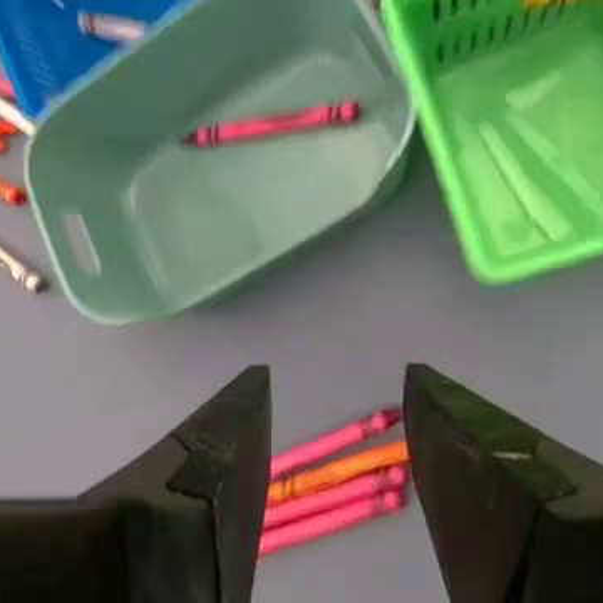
If only the left half of the picture were kept, would the part of the blue tray at (47, 52) be cropped out?
no
Which way should the blue tray at (47, 52) slide to reach the nearer side edge of the photo, left or right?
left
